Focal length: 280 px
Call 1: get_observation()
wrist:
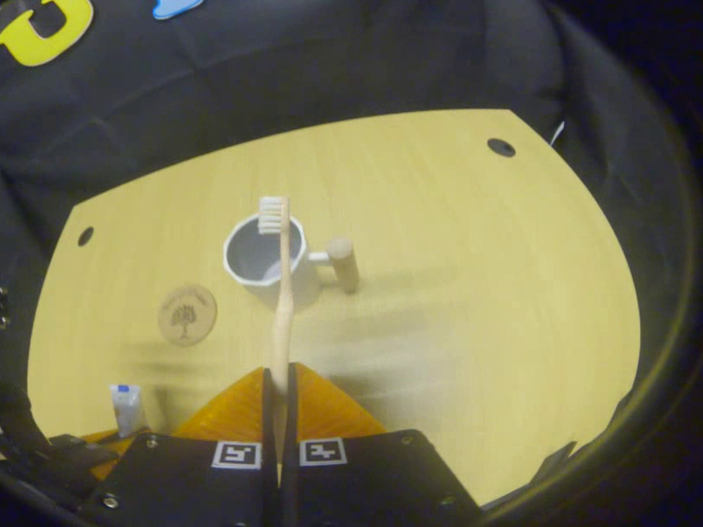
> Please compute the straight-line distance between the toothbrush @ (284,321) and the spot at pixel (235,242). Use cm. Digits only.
13.5
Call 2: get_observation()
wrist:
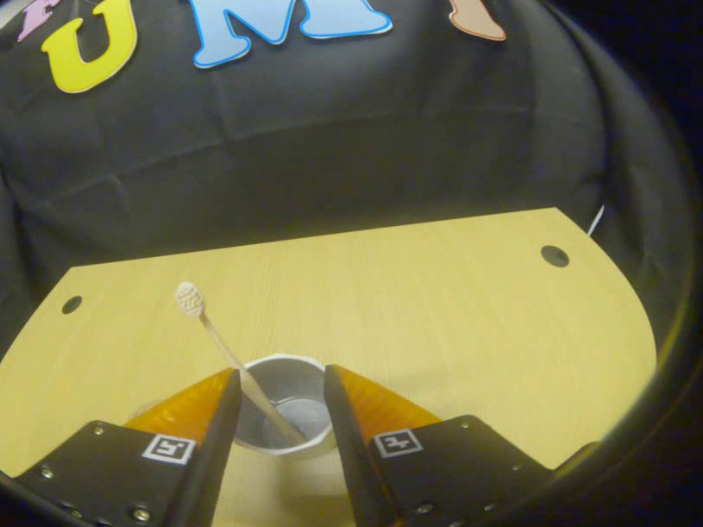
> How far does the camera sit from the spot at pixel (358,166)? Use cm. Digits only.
50.8
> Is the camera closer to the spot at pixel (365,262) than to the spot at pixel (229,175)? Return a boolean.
True
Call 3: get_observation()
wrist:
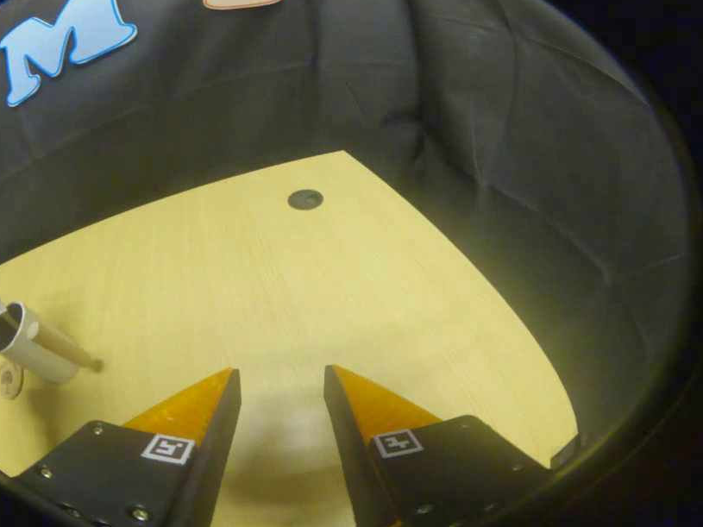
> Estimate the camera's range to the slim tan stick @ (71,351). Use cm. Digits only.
16.8
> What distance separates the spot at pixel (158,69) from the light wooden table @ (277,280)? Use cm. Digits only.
50.4
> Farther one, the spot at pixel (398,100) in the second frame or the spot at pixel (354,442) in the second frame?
spot at pixel (398,100) in the second frame
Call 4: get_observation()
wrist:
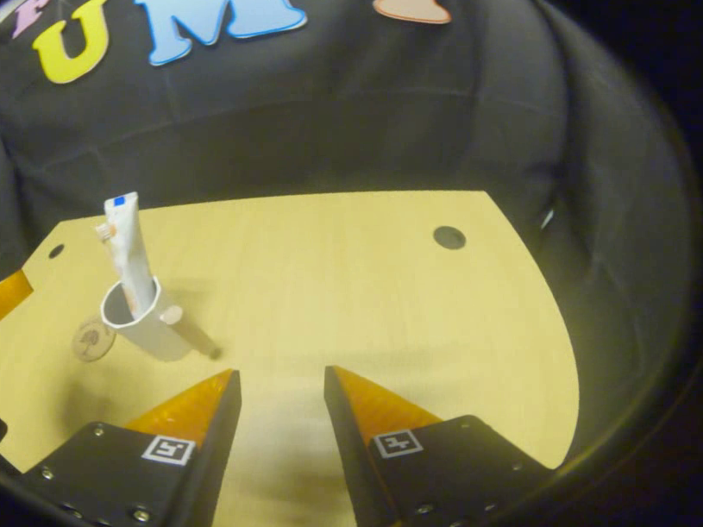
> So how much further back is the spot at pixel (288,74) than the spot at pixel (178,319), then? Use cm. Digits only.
21.6
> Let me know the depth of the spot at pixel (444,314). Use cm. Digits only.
34.5
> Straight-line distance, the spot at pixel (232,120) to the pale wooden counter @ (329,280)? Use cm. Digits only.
43.7
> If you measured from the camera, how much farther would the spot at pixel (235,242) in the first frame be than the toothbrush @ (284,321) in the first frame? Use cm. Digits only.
10.2
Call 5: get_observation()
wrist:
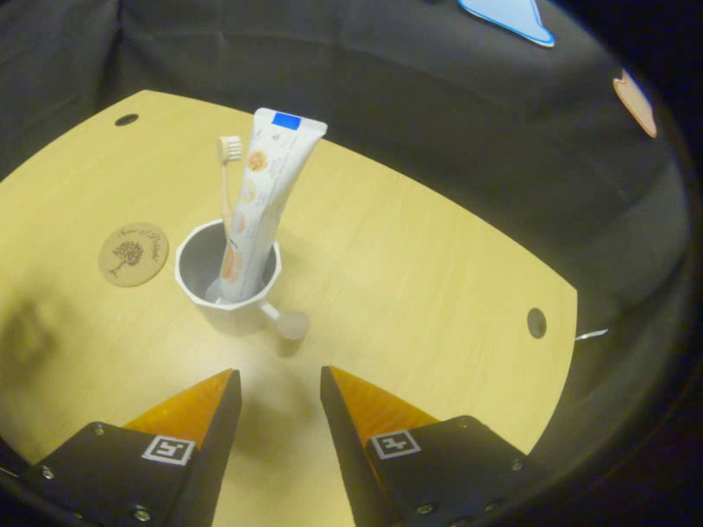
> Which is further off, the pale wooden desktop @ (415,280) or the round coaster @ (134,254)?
pale wooden desktop
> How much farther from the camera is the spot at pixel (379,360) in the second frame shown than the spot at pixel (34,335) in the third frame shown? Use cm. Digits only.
16.0
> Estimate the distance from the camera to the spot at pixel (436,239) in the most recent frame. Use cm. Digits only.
40.3
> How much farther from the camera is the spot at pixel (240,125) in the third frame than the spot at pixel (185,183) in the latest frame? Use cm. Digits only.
15.1
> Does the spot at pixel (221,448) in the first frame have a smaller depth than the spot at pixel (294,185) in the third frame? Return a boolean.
True
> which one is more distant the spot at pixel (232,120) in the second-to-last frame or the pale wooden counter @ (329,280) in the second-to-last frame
spot at pixel (232,120) in the second-to-last frame
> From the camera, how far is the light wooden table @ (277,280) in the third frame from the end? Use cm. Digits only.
32.6
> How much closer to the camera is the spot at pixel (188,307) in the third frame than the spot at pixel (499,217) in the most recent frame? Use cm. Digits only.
25.3
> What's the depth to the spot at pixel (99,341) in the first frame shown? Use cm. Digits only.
30.4
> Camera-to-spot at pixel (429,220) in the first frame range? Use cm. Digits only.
38.5
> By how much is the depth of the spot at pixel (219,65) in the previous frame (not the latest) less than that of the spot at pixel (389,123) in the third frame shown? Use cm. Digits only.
22.0
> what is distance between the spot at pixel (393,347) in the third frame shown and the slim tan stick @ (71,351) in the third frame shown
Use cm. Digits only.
34.2
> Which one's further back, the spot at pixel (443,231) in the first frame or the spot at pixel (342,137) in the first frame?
spot at pixel (342,137) in the first frame
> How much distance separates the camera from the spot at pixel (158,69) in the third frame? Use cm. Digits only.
31.8
